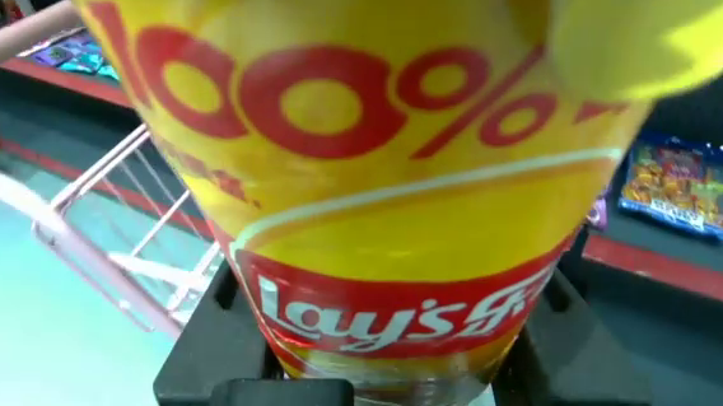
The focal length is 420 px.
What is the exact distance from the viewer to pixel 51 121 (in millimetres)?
1610

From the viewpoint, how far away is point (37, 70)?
3.589 ft

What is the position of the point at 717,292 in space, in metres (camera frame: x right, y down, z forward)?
(0.550, 0.138, 0.657)

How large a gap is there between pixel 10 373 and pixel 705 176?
1.63 m

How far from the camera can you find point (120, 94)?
99.1 centimetres

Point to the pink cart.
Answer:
(130, 271)

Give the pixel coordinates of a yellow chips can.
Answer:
(383, 168)

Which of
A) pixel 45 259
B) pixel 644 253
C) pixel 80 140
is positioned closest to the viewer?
pixel 644 253

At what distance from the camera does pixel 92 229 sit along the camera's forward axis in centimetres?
134.9

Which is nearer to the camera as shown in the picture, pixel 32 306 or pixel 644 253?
pixel 644 253

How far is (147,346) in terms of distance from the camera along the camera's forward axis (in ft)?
3.55

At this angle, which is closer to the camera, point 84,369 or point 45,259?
point 84,369

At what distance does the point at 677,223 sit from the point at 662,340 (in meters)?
0.47

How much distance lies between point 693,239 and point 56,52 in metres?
1.53

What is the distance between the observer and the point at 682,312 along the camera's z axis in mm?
1019

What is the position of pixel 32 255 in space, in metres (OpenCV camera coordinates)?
(-1.054, 0.167, 1.277)

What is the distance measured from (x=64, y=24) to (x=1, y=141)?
1563 mm

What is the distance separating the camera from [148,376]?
102.9 cm

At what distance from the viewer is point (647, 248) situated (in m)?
0.67
